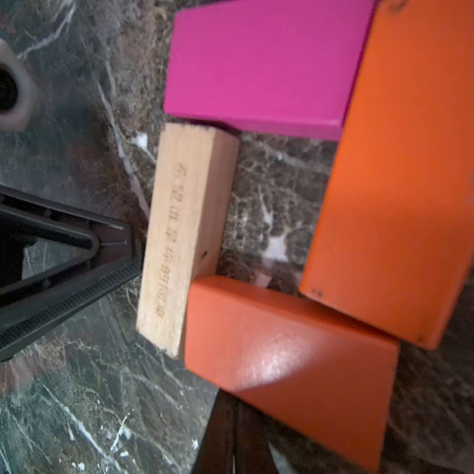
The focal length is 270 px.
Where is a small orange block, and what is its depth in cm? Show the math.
Pixel: (287, 354)
Edge pixels: (186, 315), (389, 407)
Span in pixels = √((389 − 186)² + (407 − 315)²) = 223 px
Real span ≈ 5.9 cm
Distance from the camera = focal length × real span / span in pixels = 270 × 5.9 / 223 = 7.1 cm
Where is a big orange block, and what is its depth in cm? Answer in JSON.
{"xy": [431, 165], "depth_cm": 5.1}
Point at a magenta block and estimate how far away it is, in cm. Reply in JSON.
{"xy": [258, 65], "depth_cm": 7.0}
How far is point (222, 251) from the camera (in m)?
0.10
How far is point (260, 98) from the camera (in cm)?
7.0
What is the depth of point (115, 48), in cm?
12.8
